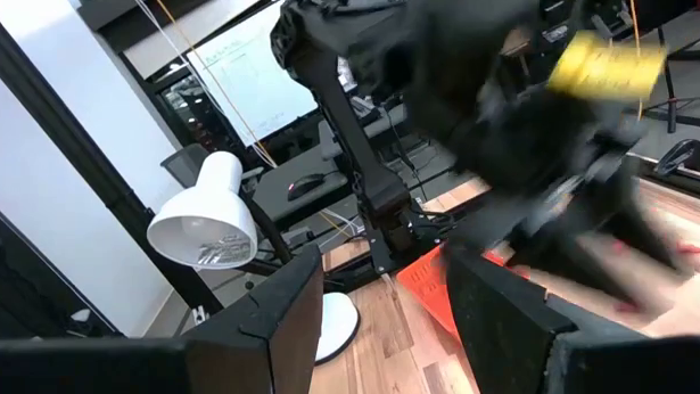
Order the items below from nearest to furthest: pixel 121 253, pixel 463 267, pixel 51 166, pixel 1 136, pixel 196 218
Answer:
pixel 463 267 → pixel 196 218 → pixel 1 136 → pixel 51 166 → pixel 121 253

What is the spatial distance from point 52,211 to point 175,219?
2.478 meters

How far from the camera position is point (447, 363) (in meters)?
0.432

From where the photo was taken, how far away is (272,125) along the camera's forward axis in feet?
10.326

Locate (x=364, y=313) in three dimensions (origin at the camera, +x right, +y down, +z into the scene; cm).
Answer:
(2.4, 18.6, 58.7)

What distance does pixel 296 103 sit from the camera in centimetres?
310.6

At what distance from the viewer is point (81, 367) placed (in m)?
0.035

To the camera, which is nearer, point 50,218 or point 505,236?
point 505,236

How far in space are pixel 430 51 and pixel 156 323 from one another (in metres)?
3.373

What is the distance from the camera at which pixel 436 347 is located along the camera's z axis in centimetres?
46.0

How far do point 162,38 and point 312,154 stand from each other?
2.586 meters

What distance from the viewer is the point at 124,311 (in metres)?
2.641

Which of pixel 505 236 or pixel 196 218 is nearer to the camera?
pixel 505 236

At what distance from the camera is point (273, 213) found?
1073mm

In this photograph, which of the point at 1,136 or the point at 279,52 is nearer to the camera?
the point at 279,52

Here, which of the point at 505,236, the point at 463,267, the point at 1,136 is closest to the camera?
the point at 463,267

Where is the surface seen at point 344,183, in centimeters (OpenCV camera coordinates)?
(-1.5, -3.6, 102.4)

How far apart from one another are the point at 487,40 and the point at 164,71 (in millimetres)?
3735

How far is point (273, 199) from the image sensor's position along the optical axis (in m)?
1.191

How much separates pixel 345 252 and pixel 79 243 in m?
2.402

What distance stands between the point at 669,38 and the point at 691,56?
0.431m

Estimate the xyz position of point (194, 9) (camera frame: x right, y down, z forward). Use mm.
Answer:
(-1295, -1556, 3062)

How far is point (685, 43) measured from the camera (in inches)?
108.62
